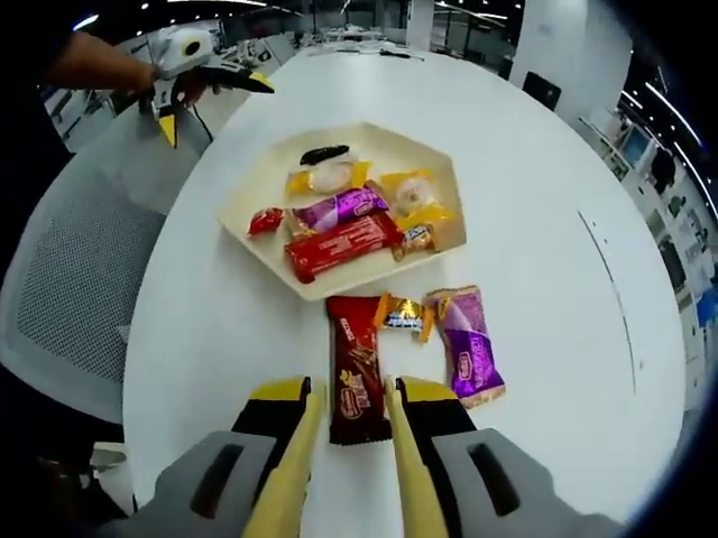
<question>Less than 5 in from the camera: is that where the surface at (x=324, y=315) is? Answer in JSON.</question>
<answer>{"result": false}</answer>
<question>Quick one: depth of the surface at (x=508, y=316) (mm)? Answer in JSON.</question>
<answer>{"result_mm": 161}</answer>
